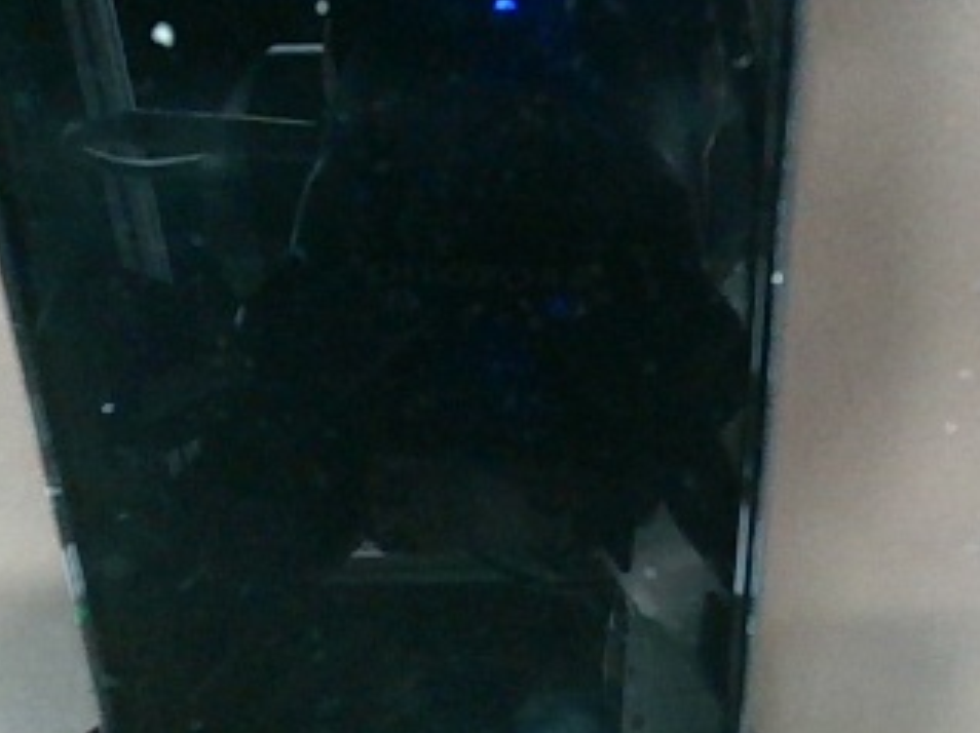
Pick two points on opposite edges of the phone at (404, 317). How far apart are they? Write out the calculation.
Physical size: about 6.5 cm
Endpoints: (13, 317), (771, 317)
Size in pixels = 771 - 13 = 758 px
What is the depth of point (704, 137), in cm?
9.5
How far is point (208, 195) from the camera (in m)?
0.10
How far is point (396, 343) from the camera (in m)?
0.10
